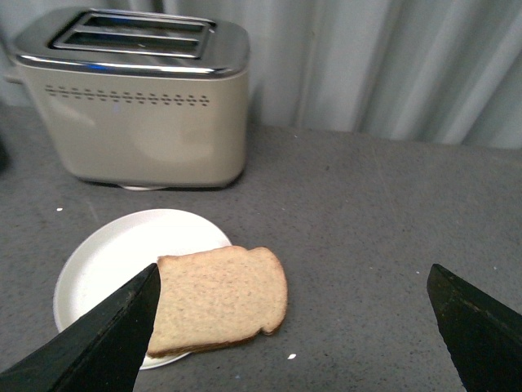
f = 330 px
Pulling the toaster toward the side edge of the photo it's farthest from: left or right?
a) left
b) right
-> b) right
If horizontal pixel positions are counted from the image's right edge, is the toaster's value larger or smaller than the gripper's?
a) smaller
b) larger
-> b) larger
